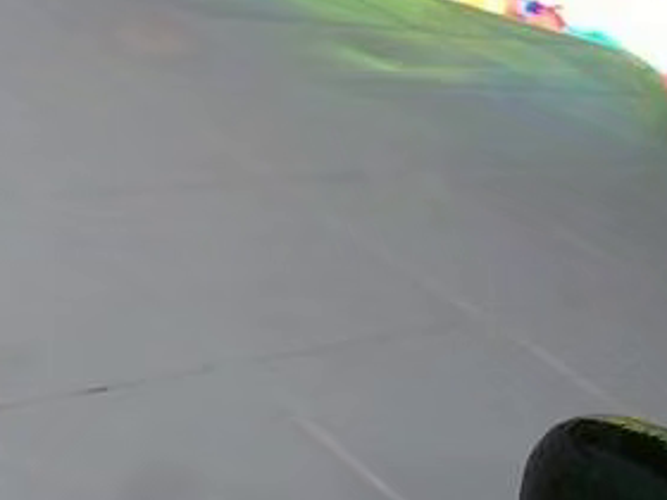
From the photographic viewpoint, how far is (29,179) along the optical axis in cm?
38.5

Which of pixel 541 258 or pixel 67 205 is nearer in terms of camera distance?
pixel 67 205

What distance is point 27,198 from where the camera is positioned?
37.0cm

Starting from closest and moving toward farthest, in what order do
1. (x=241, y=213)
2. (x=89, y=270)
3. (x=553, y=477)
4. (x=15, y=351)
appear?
(x=553, y=477)
(x=15, y=351)
(x=89, y=270)
(x=241, y=213)

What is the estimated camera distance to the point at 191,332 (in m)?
0.32

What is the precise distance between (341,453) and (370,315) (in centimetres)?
8.8

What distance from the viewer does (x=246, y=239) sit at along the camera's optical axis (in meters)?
0.39

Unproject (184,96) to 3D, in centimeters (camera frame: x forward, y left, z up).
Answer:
(51.6, 7.9, 8.0)

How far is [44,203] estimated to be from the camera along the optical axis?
0.37 metres

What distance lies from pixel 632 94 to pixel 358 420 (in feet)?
2.27

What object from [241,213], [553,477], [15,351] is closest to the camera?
[553,477]

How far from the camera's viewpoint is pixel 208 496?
254 millimetres

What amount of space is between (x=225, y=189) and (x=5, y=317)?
0.492ft

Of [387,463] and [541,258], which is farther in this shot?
[541,258]

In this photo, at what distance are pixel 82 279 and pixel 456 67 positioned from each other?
58.1 centimetres

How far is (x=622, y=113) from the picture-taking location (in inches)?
34.33

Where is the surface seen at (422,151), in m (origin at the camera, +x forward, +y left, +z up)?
(0.552, -0.046, 0.052)

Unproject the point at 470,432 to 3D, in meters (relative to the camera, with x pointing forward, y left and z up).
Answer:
(0.318, -0.043, -0.059)

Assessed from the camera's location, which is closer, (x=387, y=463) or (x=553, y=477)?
(x=553, y=477)

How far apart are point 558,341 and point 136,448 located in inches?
7.72

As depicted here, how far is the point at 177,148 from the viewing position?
453 millimetres

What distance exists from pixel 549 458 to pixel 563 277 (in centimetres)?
35.9

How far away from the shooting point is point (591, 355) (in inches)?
15.53
